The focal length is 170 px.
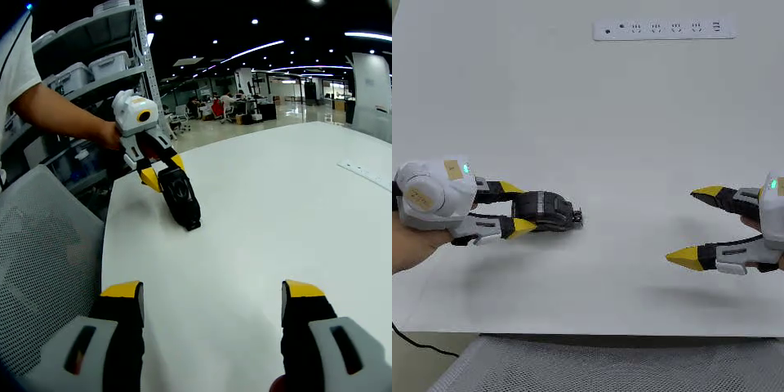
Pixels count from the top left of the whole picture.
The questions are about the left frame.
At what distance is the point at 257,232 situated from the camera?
0.772 ft

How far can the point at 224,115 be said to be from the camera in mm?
4842

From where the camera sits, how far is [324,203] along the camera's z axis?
243mm

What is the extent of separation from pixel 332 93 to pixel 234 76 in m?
3.801

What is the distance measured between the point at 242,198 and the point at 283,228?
0.343 ft

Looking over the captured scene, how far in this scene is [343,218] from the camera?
202 millimetres

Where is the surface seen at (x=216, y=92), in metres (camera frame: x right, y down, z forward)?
(0.682, -3.863, 5.603)

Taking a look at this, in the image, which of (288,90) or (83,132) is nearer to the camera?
(83,132)

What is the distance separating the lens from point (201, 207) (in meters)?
0.320

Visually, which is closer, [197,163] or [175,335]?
[175,335]

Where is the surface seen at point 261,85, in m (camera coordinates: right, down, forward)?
(2.267, -4.078, 5.034)

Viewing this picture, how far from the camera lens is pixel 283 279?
0.532ft

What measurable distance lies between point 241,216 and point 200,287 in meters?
0.138

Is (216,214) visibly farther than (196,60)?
No

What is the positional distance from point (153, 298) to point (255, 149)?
1.642 ft

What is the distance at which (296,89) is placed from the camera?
15.518 ft

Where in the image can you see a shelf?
(138, 49)

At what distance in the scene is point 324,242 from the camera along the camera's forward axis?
7.15 inches
